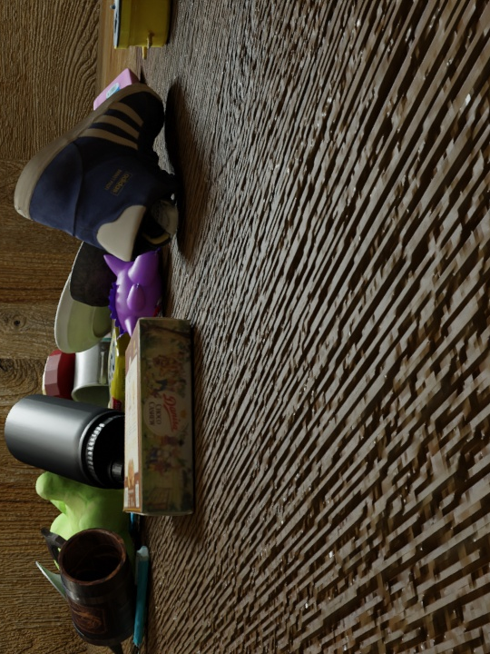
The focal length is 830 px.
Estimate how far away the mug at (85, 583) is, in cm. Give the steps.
Edges: (91, 528), (92, 644)
Physical size across the line of sight ≈ 12.8 cm
Size in the image = √((92 − 91)² + (644 − 528)²) = 116 px
Distance = focal length × physical size / size in the image = 830 × 12.8 / 116 = 91.6 cm
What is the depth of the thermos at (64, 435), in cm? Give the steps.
Edges: (4, 426), (124, 452)
Physical size across the line of sight ≈ 13.7 cm
Size in the image = √((124 − 4)² + (452 − 426)²) = 123 px
Distance = focal length × physical size / size in the image = 830 × 13.7 / 123 = 92.4 cm
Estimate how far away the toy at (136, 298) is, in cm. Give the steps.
Edges: (129, 261), (129, 335)
Physical size across the line of sight ≈ 7.2 cm
Size in the image = 335 − 261 = 74 px
Distance = focal length × physical size / size in the image = 830 × 7.2 / 74 = 80.8 cm
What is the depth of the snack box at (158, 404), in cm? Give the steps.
Edges: (158, 318), (158, 515)
Physical size across the line of sight ≈ 16.0 cm
Size in the image = 515 − 318 = 197 px
Distance = focal length × physical size / size in the image = 830 × 16.0 / 197 = 67.4 cm
